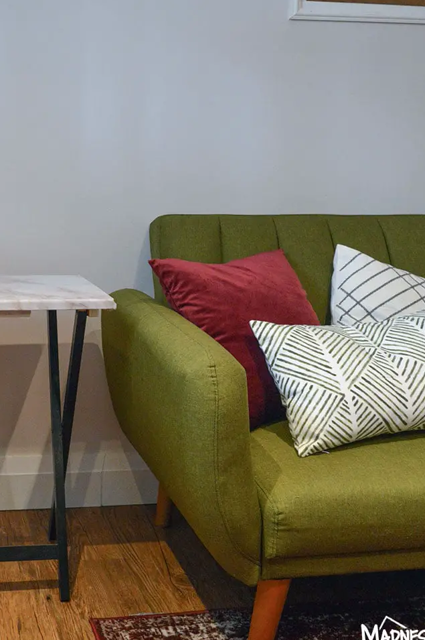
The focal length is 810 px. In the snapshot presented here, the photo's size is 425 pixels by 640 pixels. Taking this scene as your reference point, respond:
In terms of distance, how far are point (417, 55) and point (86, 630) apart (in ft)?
5.89

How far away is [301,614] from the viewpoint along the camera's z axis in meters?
1.75

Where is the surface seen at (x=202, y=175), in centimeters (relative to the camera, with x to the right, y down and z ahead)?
(-3, -41, 231)

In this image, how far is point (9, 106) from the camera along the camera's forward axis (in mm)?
2167

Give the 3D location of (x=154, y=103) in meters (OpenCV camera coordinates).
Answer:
(-0.16, -0.59, 2.25)

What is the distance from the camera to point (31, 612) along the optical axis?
174cm

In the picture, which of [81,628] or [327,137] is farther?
[327,137]

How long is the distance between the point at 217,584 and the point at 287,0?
5.14 ft

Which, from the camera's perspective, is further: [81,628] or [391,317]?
[391,317]

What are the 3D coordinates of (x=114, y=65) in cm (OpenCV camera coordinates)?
(-26, -69, 221)

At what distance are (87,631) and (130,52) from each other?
147cm

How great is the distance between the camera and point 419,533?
1.50 m

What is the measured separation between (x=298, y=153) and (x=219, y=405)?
1178 millimetres

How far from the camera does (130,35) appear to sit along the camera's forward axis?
2208mm

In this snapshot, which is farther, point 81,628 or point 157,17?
point 157,17

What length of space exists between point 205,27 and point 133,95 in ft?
0.89

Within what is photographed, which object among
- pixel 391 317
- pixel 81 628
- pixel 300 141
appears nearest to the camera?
pixel 81 628

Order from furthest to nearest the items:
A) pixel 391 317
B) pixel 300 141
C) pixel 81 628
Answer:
1. pixel 300 141
2. pixel 391 317
3. pixel 81 628

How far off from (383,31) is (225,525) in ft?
5.15

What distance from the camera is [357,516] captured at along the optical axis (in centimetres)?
145

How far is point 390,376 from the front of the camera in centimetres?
165

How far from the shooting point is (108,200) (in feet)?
7.43

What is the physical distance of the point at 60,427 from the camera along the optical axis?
5.91 feet
